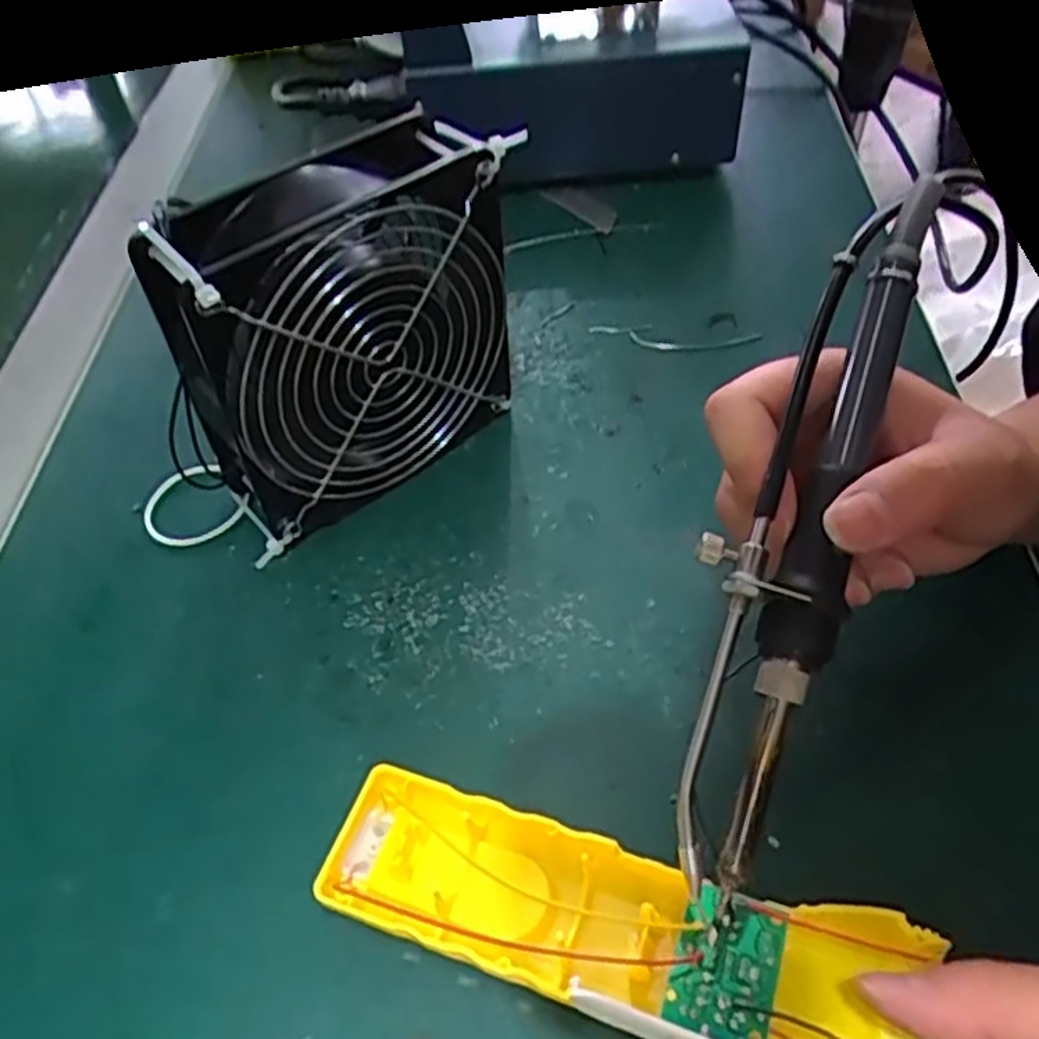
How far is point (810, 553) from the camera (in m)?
0.226
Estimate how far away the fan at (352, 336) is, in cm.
32.9
